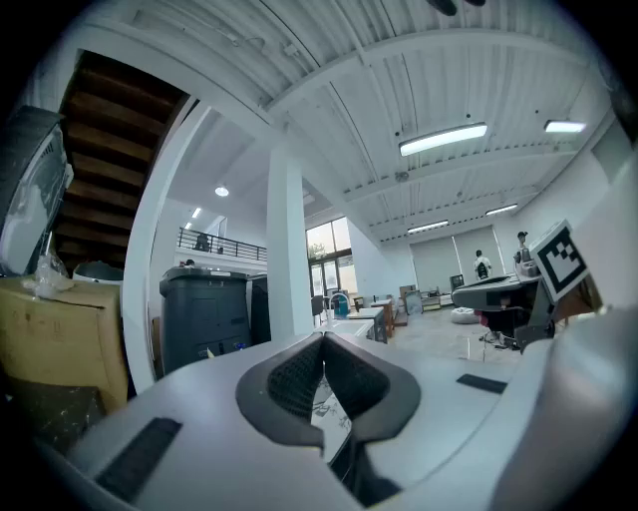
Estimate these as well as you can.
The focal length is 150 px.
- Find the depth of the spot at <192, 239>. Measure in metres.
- 4.978 metres
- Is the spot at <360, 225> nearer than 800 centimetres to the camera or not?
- yep
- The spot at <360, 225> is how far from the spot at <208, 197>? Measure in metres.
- 5.646 metres
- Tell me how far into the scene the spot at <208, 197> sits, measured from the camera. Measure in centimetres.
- 483.5 centimetres
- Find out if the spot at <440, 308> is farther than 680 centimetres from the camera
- nope
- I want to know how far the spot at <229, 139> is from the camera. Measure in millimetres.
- 2928 millimetres
